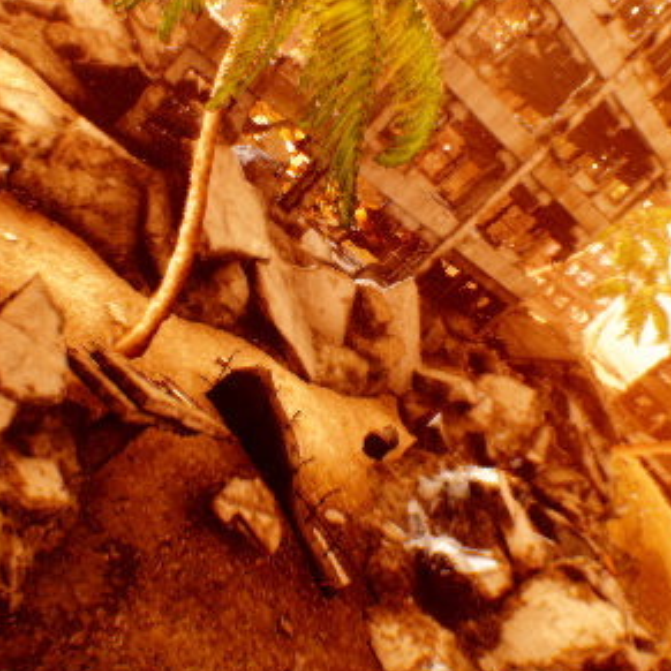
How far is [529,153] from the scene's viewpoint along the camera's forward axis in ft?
66.5

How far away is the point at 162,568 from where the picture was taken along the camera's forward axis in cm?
941

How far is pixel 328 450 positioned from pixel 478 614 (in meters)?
3.68

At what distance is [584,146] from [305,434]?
18.2 metres

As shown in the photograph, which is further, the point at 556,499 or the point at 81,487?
the point at 556,499

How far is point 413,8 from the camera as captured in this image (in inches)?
376

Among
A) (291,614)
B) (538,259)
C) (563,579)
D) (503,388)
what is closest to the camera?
(291,614)

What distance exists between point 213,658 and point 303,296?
373 inches

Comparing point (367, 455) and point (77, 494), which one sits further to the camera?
point (367, 455)

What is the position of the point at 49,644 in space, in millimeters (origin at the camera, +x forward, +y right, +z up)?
(7631, -2907, -3062)

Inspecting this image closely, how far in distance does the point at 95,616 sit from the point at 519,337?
2198cm

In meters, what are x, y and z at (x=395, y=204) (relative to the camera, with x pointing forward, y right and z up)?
(19.65, 1.55, 3.62)

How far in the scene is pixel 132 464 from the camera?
1017cm

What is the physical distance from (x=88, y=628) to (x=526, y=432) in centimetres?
1482

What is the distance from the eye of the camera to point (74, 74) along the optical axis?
17.6m

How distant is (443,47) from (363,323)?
6.83 metres

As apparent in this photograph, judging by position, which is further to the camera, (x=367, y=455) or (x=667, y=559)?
(x=667, y=559)

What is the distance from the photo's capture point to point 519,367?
2921 cm

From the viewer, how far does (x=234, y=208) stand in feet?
48.5

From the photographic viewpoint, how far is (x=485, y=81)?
1806 centimetres

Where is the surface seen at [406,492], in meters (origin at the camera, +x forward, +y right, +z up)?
(14.65, 1.31, -2.91)

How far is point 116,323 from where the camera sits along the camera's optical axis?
39.2 feet

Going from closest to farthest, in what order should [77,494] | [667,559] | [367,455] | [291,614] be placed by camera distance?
[77,494]
[291,614]
[367,455]
[667,559]
